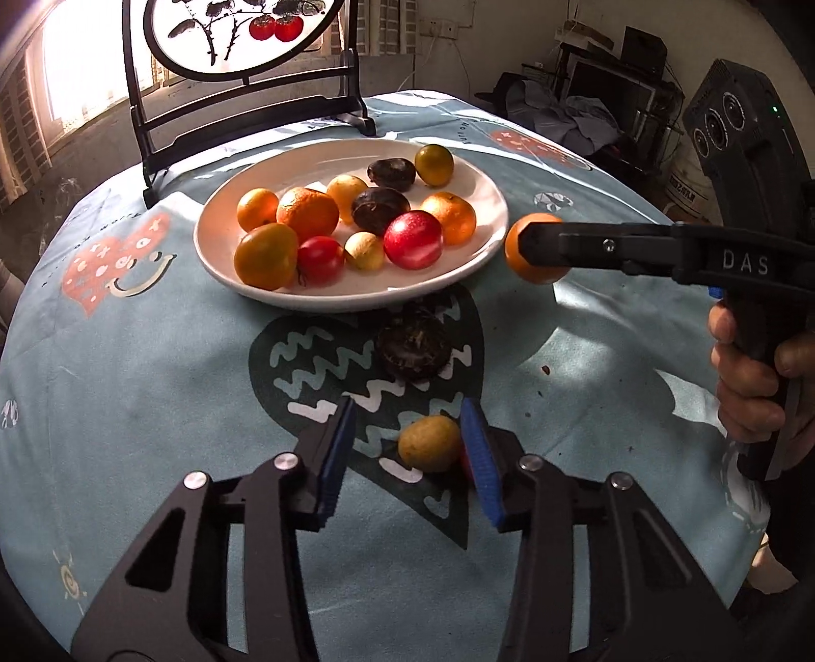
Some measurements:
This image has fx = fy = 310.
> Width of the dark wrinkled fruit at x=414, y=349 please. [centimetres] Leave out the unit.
4
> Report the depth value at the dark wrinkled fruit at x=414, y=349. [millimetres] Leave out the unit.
161
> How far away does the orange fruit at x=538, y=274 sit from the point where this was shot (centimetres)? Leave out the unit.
13
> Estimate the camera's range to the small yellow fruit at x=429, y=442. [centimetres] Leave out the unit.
13
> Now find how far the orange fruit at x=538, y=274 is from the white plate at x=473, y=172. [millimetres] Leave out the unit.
190
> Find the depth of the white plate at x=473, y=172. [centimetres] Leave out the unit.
28
